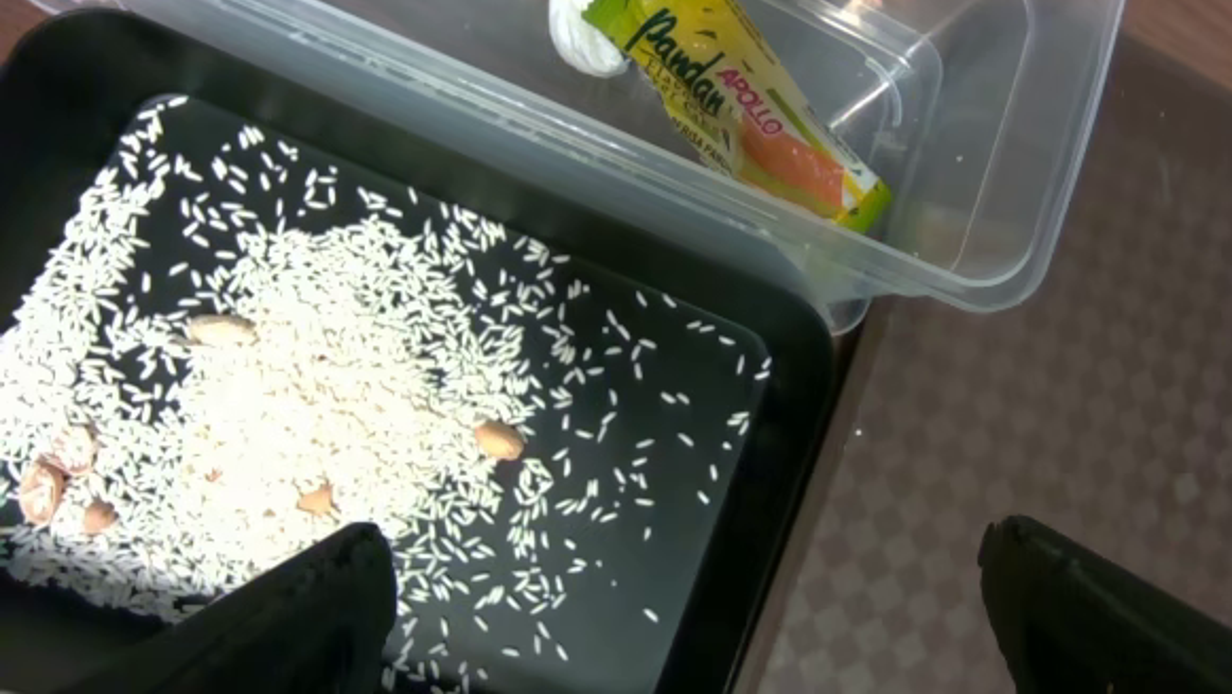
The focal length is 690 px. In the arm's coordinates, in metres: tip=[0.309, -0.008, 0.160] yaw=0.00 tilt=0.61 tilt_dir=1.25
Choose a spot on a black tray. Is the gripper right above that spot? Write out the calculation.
Black tray: at (100, 60)
Going straight down, the gripper lands at: (580, 453)
Offset right in the image ≈ -0.157 m
Offset up in the image ≈ 0.126 m
Image right, in the arm's axes = (cos(yaw), sin(yaw)) = (cos(0.00), sin(0.00)) = (1.000, 0.000)
Image up, in the arm's axes = (-sin(yaw), cos(yaw)) = (0.000, 1.000)
Move = offset right · image right + offset up · image up = -0.157 · (1.000, 0.000) + 0.126 · (0.000, 1.000) = (-0.157, 0.126) m
Target = tip + move = (0.309, -0.008) + (-0.157, 0.126) = (0.152, 0.118) m
Distance to move = √((-0.157)² + 0.126²) = 0.201 m
Lined up (within 0.02 m)? 0.201 ≥ 0.02, so no
